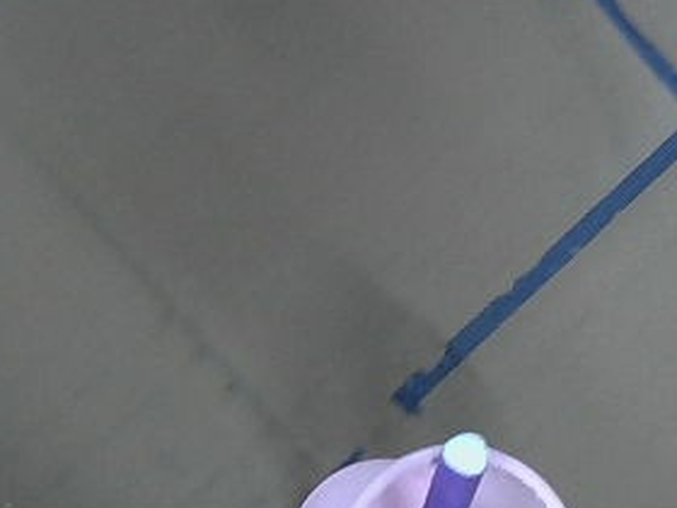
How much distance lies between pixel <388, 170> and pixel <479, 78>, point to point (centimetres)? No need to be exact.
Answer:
6 cm
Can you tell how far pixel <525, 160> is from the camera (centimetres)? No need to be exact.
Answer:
51 cm
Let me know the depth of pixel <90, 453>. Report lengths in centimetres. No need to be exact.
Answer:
44 cm
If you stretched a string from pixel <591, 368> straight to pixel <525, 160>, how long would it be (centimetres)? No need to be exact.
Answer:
10 cm
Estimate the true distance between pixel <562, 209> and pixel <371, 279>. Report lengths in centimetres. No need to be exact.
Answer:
10 cm
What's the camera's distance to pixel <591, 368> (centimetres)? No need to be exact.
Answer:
50 cm
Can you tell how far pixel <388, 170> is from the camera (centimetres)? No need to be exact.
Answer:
49 cm
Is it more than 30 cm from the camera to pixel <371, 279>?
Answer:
yes
